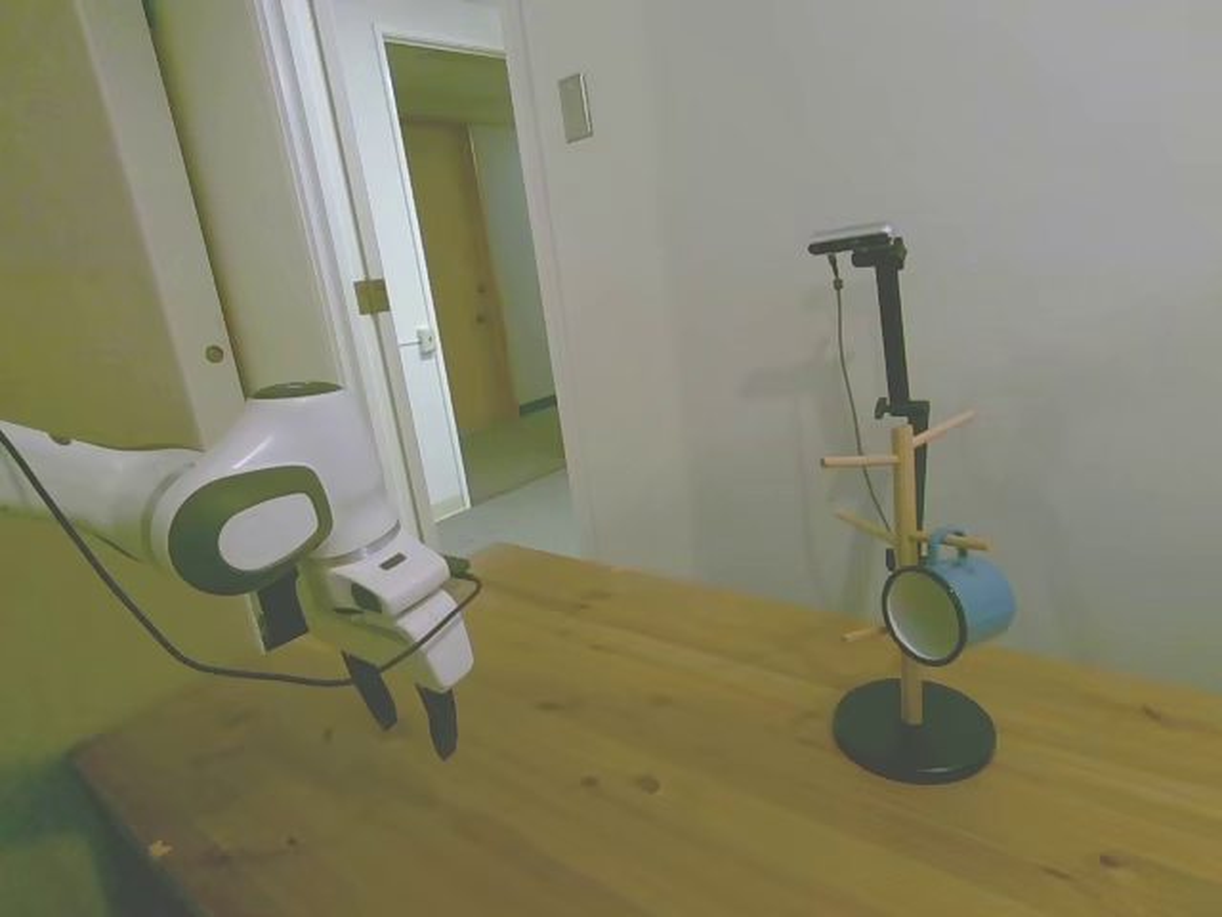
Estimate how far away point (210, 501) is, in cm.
50.4
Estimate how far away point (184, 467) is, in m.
0.548
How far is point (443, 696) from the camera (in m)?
0.658
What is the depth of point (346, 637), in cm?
67.7
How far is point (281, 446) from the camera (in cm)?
54.8
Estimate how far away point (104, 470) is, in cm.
55.5
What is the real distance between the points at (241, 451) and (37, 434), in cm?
13.5
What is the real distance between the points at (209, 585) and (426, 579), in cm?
15.3
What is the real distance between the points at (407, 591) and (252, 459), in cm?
14.9
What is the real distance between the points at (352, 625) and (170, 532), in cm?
19.6
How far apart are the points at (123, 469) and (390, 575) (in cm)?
21.3
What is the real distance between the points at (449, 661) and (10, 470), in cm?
32.9
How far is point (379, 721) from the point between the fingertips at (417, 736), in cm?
4.3
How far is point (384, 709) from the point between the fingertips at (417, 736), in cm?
4.4
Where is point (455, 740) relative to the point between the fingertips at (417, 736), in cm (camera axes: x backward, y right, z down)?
2.6, 4.2, -0.6
